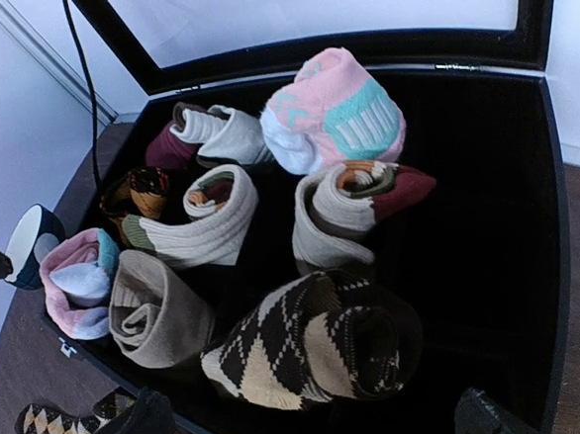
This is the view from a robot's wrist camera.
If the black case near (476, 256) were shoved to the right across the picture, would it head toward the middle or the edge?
The edge
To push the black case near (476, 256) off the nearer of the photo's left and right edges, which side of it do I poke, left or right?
Left
